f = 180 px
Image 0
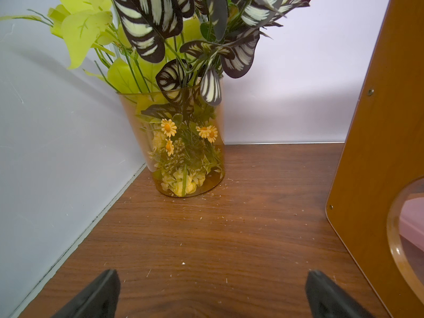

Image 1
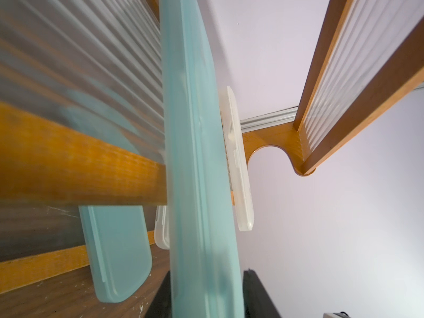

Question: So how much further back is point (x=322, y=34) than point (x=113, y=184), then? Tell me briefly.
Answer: Just about 119 mm.

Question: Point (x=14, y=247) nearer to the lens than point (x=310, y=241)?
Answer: yes

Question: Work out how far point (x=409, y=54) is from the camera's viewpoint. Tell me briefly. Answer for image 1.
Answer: It's 90 mm away.

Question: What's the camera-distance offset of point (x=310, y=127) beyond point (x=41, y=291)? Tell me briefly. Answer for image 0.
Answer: by 239 mm

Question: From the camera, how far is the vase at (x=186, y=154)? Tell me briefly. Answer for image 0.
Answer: It's 286 mm away.

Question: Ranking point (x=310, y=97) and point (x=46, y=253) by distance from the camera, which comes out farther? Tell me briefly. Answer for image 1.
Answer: Point (x=310, y=97), I'd say.

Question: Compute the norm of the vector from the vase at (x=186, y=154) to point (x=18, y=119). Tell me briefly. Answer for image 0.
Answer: Just about 220 mm.

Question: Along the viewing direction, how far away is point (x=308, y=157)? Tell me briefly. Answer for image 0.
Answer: Looks like 379 mm.

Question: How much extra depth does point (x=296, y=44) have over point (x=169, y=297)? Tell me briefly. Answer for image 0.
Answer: Point (x=296, y=44) sits 202 mm further back.

